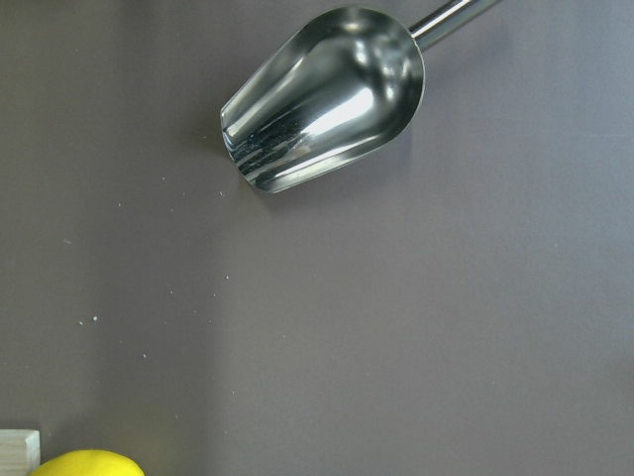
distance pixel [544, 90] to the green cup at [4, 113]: not in frame
scoop position in the image: [327, 99]
depth at pixel [406, 17]: 34 centimeters
